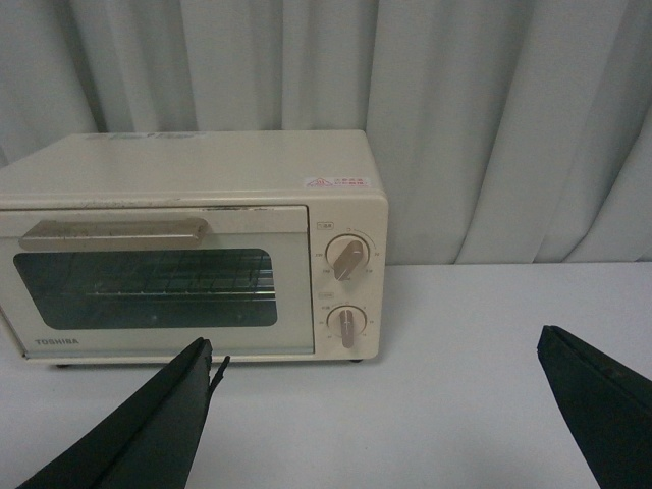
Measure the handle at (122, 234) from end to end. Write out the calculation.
True size ~ 13.2 cm
Endpoints: (22, 237), (205, 233)
Size in pixels = sqrt((205 - 22)**2 + (237 - 233)**2) = 183 px
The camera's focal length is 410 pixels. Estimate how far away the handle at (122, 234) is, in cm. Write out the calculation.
Depth = focal length * true size / size in pixels = 410 * 13.2 / 183 = 29.6 cm
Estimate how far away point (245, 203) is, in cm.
30.8
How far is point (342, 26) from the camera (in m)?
0.42
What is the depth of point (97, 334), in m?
0.38
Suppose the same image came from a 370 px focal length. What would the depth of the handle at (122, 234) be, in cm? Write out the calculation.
Depth = focal length * true size / size in pixels = 370 * 13.2 / 183 = 26.7 cm
